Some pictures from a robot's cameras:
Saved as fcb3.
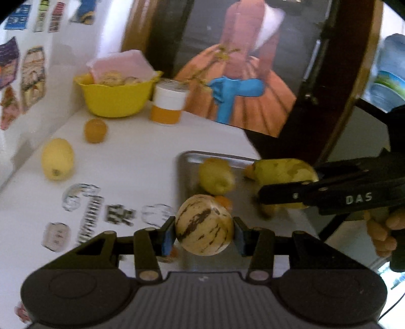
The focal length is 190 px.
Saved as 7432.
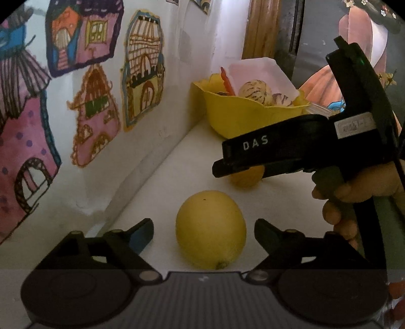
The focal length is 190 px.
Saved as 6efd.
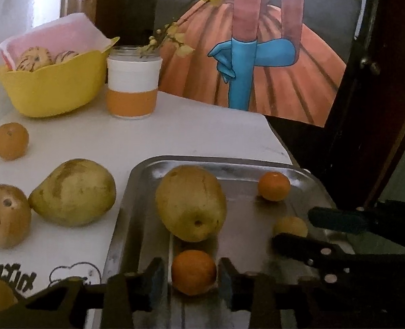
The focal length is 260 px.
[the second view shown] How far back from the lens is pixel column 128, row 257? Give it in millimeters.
70 mm
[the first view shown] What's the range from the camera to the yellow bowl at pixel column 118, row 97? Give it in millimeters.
339 mm
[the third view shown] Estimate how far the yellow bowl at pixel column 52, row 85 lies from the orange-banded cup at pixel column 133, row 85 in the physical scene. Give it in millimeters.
116 mm
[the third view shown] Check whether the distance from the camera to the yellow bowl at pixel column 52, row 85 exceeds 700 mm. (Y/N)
N
